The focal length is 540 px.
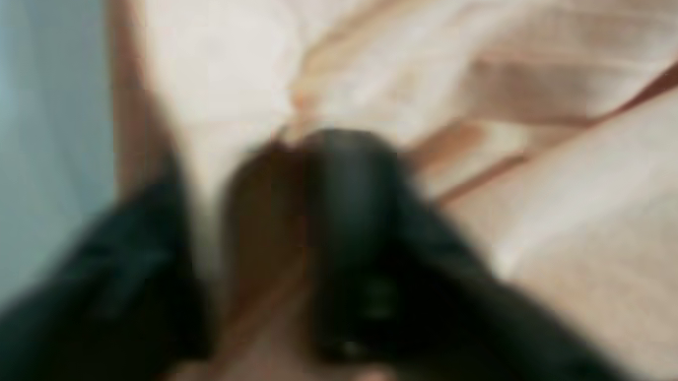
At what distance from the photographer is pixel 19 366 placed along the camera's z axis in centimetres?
5.9

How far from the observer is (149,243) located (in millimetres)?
86

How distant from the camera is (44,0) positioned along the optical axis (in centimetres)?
11.0

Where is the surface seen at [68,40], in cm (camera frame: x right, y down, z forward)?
(-5.9, -3.3, 11.2)

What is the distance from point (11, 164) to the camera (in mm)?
113

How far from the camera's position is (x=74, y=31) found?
0.112 m

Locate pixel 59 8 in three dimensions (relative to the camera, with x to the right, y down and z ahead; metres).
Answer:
(-0.061, -0.040, 0.110)

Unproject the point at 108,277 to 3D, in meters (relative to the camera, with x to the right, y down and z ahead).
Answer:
(-0.035, 0.013, 0.078)

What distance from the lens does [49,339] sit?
0.211 feet

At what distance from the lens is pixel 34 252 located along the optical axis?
4.57 inches

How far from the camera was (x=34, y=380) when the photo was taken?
59 millimetres

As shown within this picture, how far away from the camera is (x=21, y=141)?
112 mm
